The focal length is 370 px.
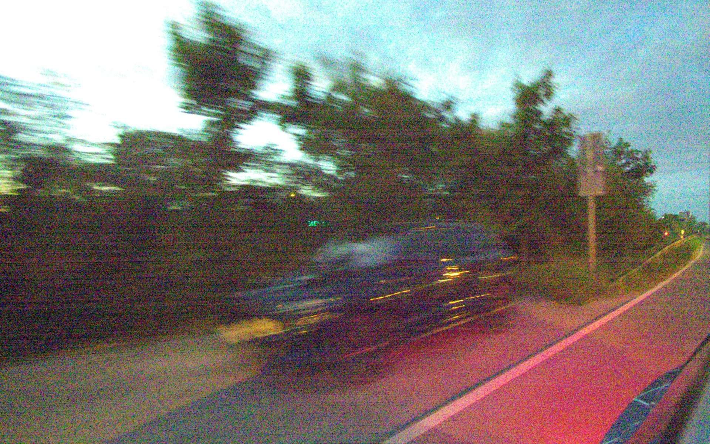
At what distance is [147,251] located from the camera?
23.9ft

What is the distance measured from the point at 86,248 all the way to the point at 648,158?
2620cm

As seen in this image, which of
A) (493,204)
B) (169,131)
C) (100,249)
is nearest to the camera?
(100,249)

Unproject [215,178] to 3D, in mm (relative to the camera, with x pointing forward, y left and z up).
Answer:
(6892, 2539, 707)

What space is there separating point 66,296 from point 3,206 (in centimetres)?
202

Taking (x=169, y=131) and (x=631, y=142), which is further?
(x=631, y=142)

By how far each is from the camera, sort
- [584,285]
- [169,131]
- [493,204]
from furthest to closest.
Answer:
[493,204] > [169,131] > [584,285]

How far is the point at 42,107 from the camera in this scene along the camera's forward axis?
6.86m

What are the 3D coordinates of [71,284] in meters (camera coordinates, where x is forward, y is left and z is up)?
(7.46, 5.66, -1.30)

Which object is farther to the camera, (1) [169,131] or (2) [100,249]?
(1) [169,131]

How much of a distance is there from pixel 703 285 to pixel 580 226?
7532 millimetres

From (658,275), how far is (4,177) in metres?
15.9

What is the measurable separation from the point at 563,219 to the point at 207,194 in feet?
49.0

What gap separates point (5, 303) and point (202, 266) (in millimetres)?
3836

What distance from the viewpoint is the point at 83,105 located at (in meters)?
6.12

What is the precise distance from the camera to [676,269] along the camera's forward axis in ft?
38.2

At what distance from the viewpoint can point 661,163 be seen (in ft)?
66.9

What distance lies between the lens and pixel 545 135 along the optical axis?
12.8 meters

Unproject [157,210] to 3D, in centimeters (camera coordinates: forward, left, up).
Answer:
(753, 395, 15)

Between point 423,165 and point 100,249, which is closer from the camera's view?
point 100,249

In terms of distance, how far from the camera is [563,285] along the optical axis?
299 inches

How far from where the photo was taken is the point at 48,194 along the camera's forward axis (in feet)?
23.1

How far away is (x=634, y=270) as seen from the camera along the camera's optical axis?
31.0 ft
